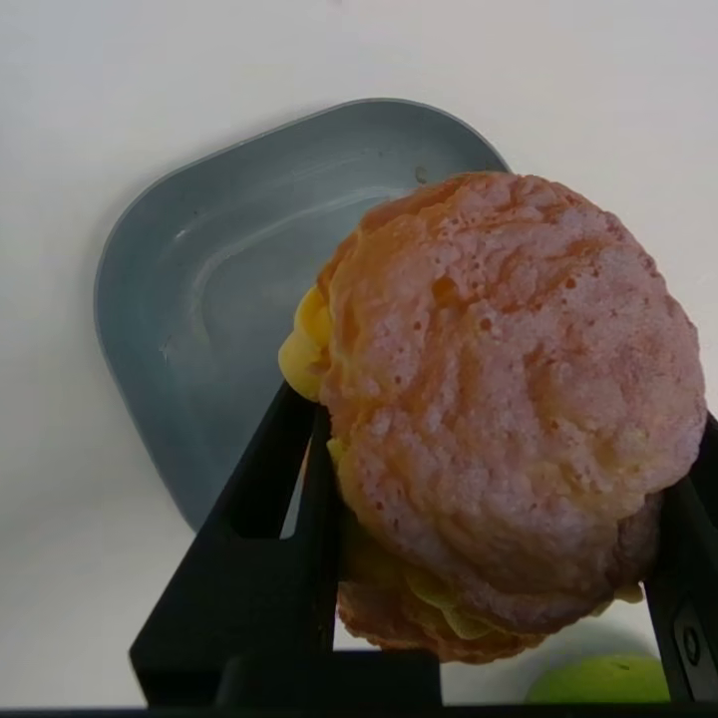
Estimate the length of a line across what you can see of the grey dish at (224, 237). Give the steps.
True size ≈ 12.7 cm
Edge pixels: (128, 408), (393, 100)
Apparent size = √((393 − 128)² + (408 − 100)²) = 406 px
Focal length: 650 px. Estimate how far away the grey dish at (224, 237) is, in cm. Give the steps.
Depth = focal length × true size ÷ apparent size = 650 × 12.7 ÷ 406 = 20.3 cm
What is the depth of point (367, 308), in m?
0.094
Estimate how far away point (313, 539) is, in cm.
8.7
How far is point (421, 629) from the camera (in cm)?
10.3
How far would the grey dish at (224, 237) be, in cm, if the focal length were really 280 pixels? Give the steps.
Depth = focal length × true size ÷ apparent size = 280 × 12.7 ÷ 406 = 8.8 cm
